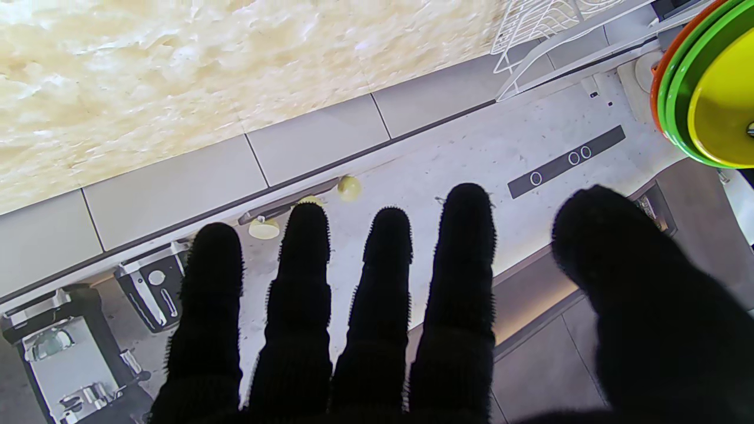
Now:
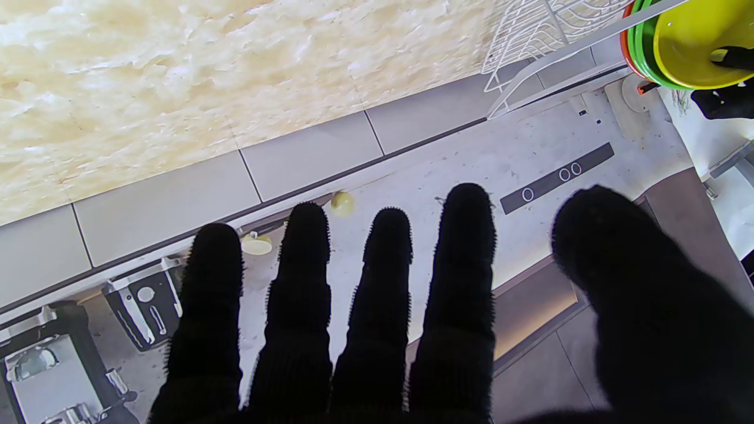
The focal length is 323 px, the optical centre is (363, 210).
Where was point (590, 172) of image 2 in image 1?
[600, 155]
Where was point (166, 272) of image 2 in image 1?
[176, 256]
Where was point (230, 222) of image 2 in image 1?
[236, 209]
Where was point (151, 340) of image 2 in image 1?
[162, 322]
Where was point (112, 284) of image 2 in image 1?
[123, 267]
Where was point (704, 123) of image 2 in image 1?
hidden
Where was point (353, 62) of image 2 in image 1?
[361, 41]
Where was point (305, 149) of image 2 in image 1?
[311, 133]
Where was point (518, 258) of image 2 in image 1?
[525, 242]
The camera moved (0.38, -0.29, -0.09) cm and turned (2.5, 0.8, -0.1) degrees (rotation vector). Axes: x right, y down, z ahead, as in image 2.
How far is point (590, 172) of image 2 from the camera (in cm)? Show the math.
In image 1: (600, 155)
Lens distortion: small
With the camera's turn undone = (600, 155) rotated by (-2.5, -0.8, 0.1) degrees = (592, 170)
Shift in x = 592 - 590 = 2 px, too small to triangulate
Depth by eye ≈ 78.9 cm
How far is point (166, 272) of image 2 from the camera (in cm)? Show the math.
In image 1: (176, 256)
Lens distortion: small
With the camera's turn undone = (176, 256) rotated by (-2.5, -0.8, 0.1) degrees = (168, 271)
Shift in x = 168 - 166 = 2 px, too small to triangulate
Depth by eye ≈ 44.1 cm
